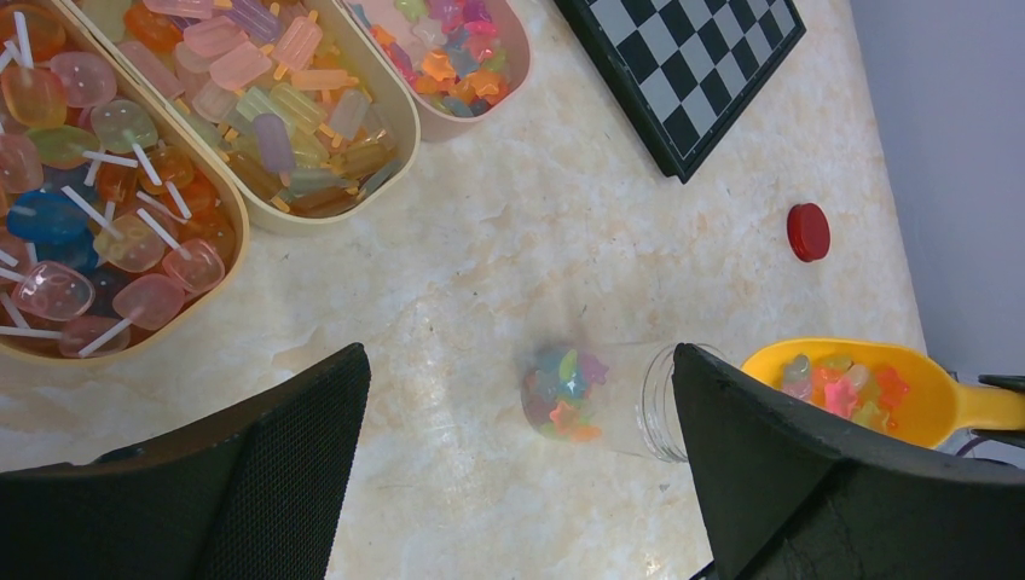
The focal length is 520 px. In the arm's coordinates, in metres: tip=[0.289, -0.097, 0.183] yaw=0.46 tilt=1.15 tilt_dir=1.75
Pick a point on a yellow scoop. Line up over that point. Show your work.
Yellow scoop: pixel (944, 405)
Where the gripper would land: (358, 376)
Offset right in the image ≈ 0.255 m
Offset up in the image ≈ -0.016 m
Image right, in the arm's axes = (cos(yaw), sin(yaw)) = (cos(0.46), sin(0.46)) = (0.896, 0.444)
Image up, in the arm's axes = (-sin(yaw), cos(yaw)) = (-0.444, 0.896)
Move = offset right × image right + offset up × image up = 0.255 × (0.896, 0.444) + (-0.016) × (-0.444, 0.896) = (0.236, 0.099) m
Goal = tip + move = (0.289, -0.097) + (0.236, 0.099) = (0.525, 0.002) m
Length of the move = √(0.236² + 0.099²) = 0.256 m
Lined up already (within 0.02 m)? 0.256 ≥ 0.02, so no
